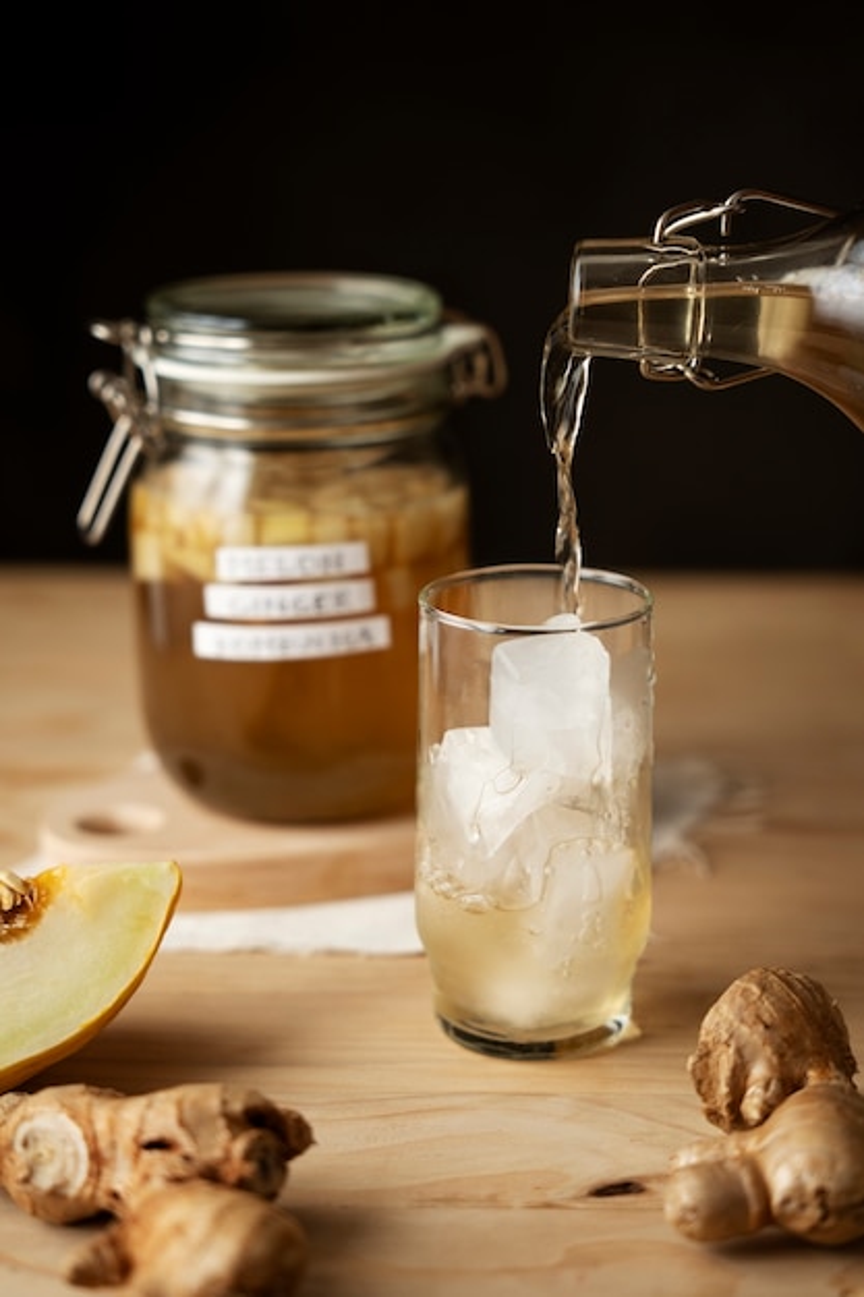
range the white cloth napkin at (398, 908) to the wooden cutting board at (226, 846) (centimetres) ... 5.9
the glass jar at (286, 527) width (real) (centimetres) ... 12.1
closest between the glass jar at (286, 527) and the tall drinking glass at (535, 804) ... tall drinking glass
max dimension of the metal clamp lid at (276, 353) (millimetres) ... 125
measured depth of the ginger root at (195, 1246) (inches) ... 28.9
